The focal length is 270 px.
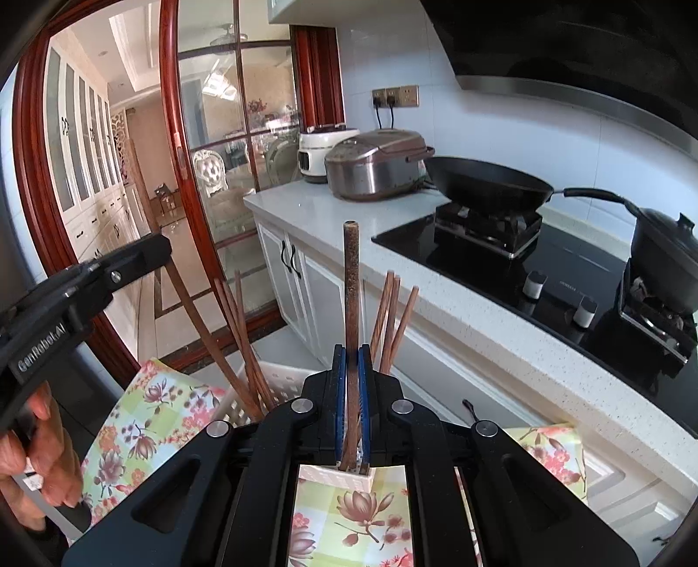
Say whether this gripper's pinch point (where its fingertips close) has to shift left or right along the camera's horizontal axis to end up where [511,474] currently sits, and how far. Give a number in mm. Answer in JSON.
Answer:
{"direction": "right", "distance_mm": 42}

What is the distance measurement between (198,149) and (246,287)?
0.80m

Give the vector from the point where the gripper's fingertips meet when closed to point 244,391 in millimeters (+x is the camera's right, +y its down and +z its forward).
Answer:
(-91, 50, 72)

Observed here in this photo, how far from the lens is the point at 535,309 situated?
345 millimetres

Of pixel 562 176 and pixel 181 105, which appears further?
pixel 181 105

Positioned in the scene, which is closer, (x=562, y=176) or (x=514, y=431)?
(x=514, y=431)

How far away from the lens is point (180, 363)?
4.395 feet

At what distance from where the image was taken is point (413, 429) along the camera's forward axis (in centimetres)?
6.9

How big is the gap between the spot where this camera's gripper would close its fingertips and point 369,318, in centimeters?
50.7

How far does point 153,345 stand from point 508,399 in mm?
1996

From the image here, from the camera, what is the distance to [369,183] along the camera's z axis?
0.76 metres

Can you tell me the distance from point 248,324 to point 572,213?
1.62 m

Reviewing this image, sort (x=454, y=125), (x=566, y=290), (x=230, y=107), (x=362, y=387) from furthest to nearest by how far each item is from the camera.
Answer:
(x=230, y=107) > (x=454, y=125) > (x=566, y=290) > (x=362, y=387)

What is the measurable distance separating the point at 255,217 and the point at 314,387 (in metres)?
1.13

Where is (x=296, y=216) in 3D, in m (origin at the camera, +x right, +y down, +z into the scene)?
(-0.161, -0.211, 0.761)

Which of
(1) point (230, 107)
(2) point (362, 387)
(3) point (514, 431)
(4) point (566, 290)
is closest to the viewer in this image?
(2) point (362, 387)

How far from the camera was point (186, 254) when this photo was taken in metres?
2.65

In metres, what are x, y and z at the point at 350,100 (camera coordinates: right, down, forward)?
(0.000, -0.931, 1.090)

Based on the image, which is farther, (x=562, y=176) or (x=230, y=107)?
(x=230, y=107)

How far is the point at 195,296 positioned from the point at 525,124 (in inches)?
91.29

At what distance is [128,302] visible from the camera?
1.56 m

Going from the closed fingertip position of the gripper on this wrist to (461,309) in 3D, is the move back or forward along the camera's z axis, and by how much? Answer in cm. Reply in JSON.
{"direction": "forward", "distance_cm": 24.4}

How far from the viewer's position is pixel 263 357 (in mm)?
1358

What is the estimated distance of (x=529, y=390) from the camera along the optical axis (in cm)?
30.4

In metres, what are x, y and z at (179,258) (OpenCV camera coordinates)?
(-1.949, -0.344, 2.603)

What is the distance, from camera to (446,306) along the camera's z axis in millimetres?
382

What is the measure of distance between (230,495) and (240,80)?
1.43m
